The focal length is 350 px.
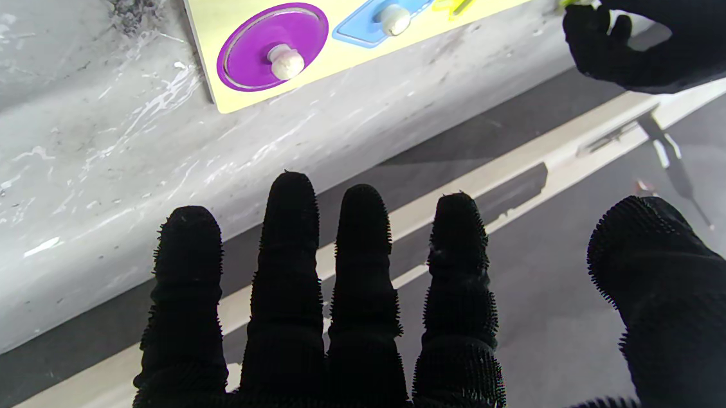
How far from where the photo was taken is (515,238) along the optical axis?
57.5 centimetres

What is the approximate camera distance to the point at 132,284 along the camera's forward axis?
1.278 feet

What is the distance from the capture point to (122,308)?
0.400 metres

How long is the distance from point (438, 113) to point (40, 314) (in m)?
0.453

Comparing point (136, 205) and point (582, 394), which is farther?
point (582, 394)

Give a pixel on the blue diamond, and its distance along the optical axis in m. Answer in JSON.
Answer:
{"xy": [383, 11], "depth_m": 0.155}

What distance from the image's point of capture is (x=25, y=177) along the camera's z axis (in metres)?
0.138

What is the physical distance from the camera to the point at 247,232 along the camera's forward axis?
18.13 inches

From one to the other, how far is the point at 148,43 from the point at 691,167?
92.1 centimetres

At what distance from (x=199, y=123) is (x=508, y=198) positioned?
1.706 feet

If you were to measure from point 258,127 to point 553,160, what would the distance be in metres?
0.562

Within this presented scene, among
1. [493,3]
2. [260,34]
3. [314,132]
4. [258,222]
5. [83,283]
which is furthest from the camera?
[258,222]

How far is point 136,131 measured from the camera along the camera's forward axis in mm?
150

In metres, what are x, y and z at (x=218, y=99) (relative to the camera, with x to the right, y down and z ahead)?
(-0.063, -0.046, 0.151)

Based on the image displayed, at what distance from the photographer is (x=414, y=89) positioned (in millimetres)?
299

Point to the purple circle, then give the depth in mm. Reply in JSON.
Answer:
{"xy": [272, 48], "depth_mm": 139}

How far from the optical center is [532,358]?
55.0 centimetres

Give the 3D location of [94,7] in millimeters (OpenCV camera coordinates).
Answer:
(-72, -53, 91)

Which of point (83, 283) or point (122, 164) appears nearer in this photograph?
point (122, 164)
